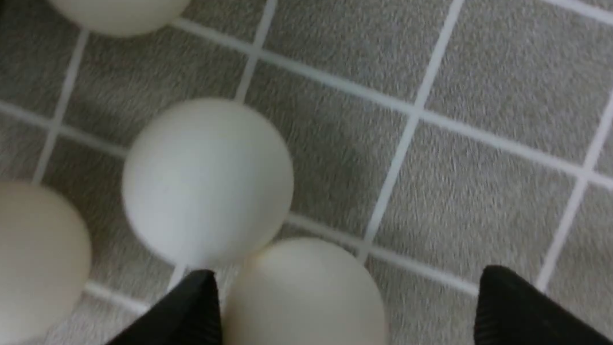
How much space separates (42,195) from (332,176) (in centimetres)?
7.5

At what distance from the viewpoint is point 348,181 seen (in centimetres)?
14.7

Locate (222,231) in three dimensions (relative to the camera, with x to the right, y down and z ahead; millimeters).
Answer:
(-19, 14, 120)

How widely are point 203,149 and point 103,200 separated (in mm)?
56

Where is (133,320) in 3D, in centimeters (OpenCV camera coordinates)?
(-5.1, 4.4, 15.7)

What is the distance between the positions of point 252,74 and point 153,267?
2.49 inches

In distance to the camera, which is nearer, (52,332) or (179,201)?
(179,201)

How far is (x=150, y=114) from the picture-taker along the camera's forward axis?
0.499ft

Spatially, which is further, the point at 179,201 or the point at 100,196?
the point at 100,196

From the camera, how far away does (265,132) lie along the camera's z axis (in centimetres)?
12.3

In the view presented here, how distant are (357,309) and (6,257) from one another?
3.28 inches

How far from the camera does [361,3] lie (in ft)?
0.471

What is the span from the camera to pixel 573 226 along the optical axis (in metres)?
0.141

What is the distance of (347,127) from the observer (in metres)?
0.146

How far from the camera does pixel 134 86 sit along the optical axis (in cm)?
15.2

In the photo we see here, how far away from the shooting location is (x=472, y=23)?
0.462 feet

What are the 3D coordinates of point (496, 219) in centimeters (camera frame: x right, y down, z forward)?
(5.3, 1.3, 14.3)

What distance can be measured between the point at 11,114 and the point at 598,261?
0.172 metres

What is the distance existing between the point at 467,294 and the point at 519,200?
3.0 centimetres

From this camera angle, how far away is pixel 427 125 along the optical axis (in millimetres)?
144

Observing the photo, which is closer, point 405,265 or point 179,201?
point 179,201
